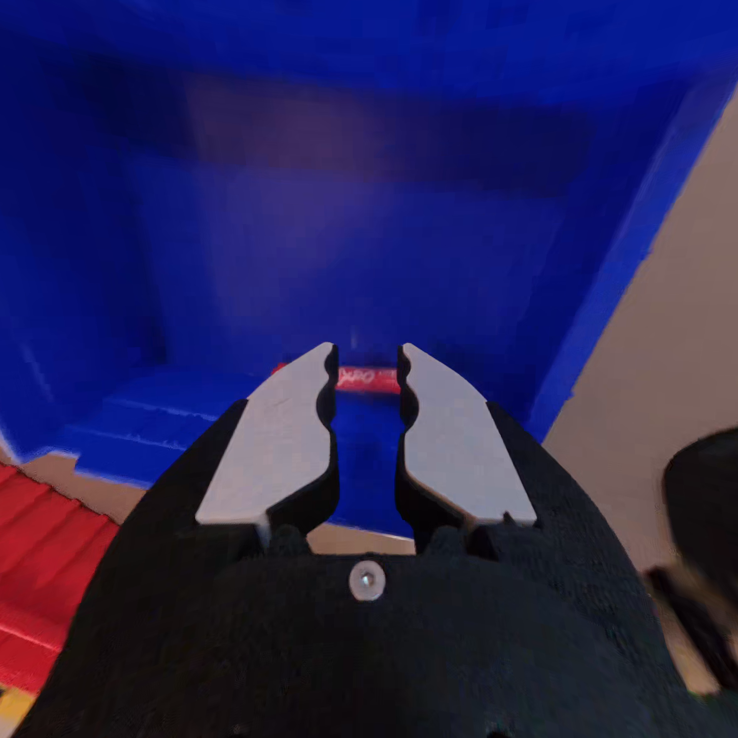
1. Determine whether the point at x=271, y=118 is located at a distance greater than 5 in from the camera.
yes
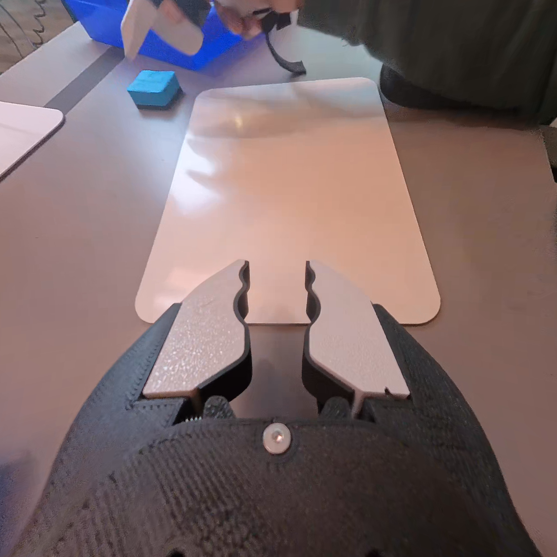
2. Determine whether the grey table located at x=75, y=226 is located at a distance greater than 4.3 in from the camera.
yes
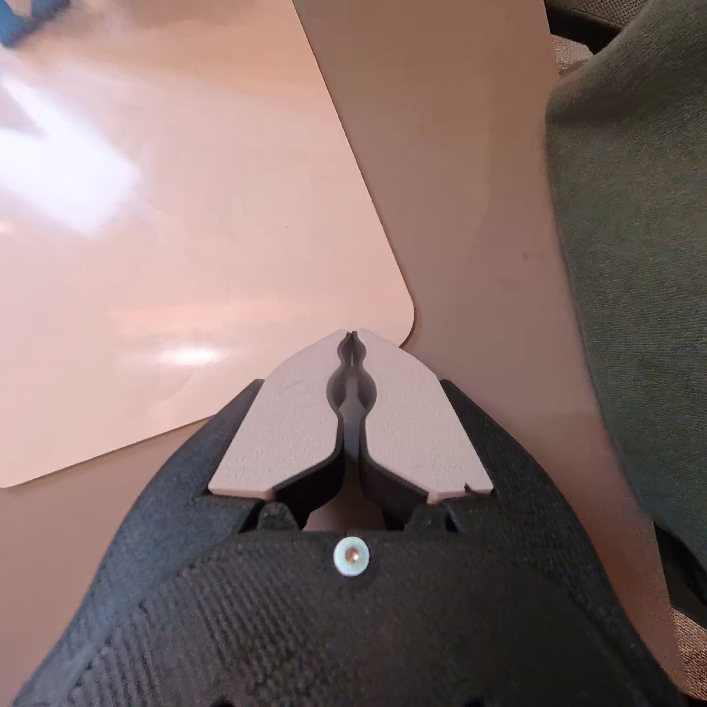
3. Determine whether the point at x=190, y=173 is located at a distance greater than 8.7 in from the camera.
no
